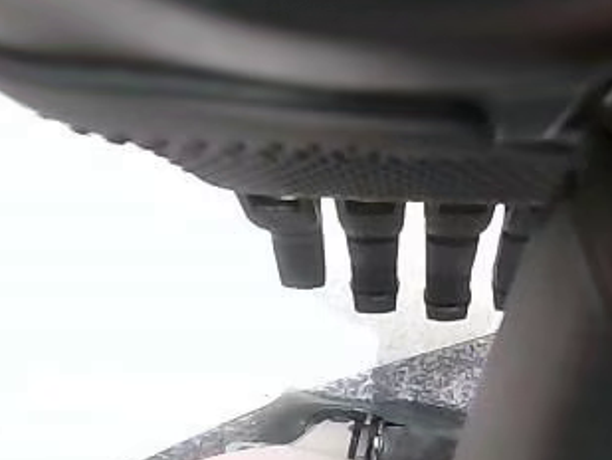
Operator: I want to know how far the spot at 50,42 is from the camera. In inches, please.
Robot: 2.5 inches.
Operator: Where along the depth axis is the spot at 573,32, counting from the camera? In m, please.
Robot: 0.053 meters.
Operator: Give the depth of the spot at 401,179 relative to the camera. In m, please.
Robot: 0.076 meters.
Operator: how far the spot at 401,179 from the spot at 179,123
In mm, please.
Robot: 26 millimeters.
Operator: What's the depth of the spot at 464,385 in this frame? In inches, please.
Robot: 19.3 inches.
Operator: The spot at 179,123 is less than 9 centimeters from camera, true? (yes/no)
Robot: Yes.
